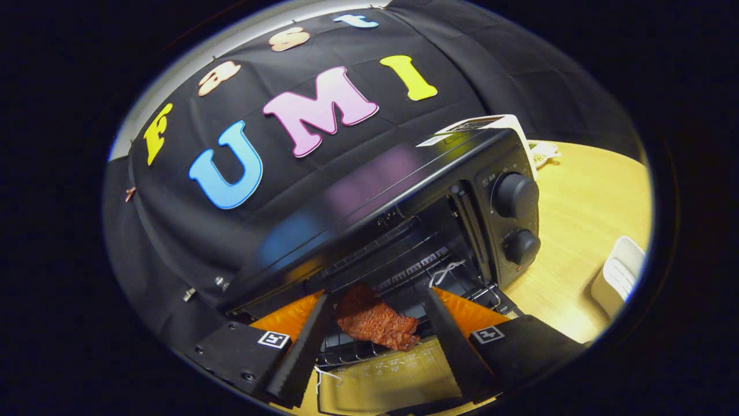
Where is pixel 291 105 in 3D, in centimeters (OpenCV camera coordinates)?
(-29.5, -44.4, 50.7)

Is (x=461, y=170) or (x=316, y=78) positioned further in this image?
(x=316, y=78)

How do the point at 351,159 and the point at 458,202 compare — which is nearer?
the point at 458,202

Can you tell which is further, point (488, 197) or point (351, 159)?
point (351, 159)

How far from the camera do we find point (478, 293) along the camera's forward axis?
156mm

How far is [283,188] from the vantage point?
0.591 meters

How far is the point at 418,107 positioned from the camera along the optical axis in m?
0.607

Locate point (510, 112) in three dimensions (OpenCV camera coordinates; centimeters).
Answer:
(67.4, -59.1, 61.6)

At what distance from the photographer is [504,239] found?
12.5cm

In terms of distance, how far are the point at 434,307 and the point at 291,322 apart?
9.5cm

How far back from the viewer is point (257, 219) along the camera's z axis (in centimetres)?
58.9

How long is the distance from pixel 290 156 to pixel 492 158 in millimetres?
626

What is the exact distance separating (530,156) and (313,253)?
1.205 ft

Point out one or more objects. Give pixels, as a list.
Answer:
- white ribbed container (620, 277)
- wire rack (346, 351)
- wooden table (583, 196)
- black toaster oven (404, 173)
- white box (491, 122)

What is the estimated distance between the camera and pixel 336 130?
575 mm

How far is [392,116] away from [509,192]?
25.04 inches

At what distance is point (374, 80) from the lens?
540 mm

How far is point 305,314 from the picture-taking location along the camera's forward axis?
0.101m
